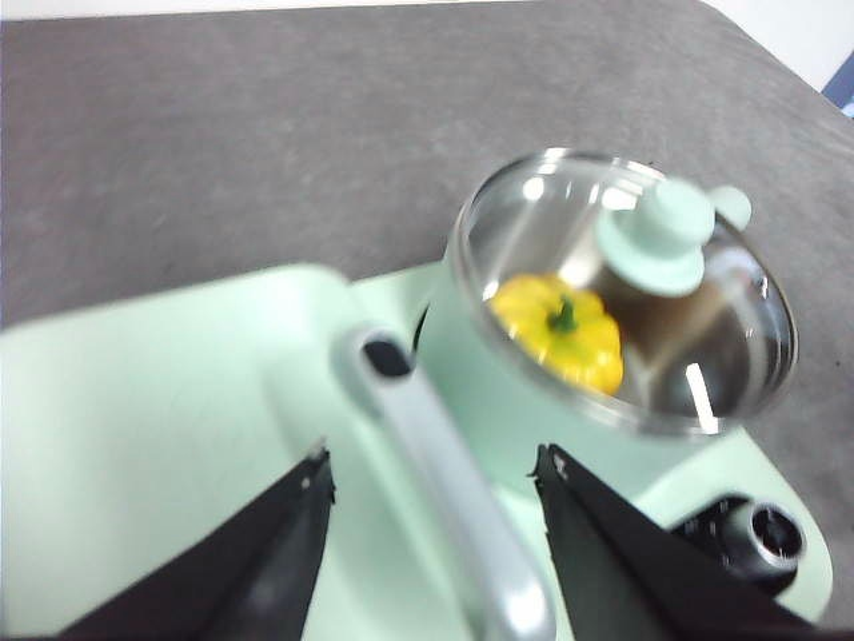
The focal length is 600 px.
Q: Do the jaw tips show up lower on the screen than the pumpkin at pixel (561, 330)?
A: yes
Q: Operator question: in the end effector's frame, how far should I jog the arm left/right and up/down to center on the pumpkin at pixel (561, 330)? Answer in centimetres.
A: 5.9 centimetres to the right / 3.5 centimetres down
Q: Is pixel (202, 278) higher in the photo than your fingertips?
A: yes
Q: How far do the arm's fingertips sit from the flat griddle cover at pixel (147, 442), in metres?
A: 0.154 metres
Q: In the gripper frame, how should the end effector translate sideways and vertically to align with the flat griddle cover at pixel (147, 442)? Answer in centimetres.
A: 11.0 centimetres to the left / 5.3 centimetres down
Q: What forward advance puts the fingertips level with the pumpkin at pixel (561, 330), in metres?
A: 0.166 metres
